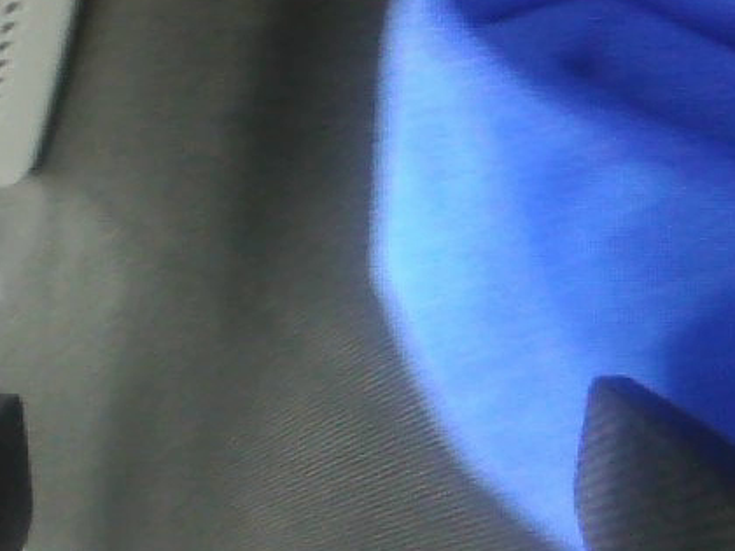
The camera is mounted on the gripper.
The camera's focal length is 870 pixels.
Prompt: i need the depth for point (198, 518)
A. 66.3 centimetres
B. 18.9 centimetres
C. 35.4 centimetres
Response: C. 35.4 centimetres

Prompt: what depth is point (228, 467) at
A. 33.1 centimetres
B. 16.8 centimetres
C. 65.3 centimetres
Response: A. 33.1 centimetres

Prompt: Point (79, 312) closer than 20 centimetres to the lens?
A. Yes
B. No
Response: B. No

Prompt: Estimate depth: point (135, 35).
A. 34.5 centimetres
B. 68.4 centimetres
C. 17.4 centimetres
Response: A. 34.5 centimetres

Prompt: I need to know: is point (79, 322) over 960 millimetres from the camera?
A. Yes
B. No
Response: B. No

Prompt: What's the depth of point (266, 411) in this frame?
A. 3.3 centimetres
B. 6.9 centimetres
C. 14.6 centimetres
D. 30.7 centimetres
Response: D. 30.7 centimetres

